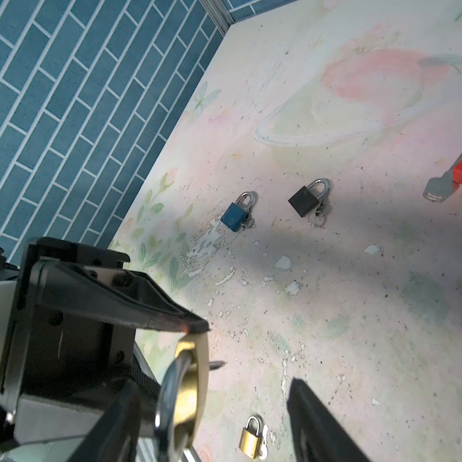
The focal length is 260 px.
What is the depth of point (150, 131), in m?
0.730
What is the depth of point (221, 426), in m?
0.320
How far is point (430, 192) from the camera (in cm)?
26.4
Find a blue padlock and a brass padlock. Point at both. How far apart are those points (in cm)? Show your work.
Blue padlock: pixel (236, 217), depth ≈ 41.0 cm
Brass padlock: pixel (249, 440), depth ≈ 28.6 cm
Difference in the image plane ≈ 23.7 cm
Depth difference = 41.0 − 28.6 = 12.4 cm
Distance = √(difference in the image plane² + depth difference²) = √(23.7² + 12.4²) = 26.7 cm
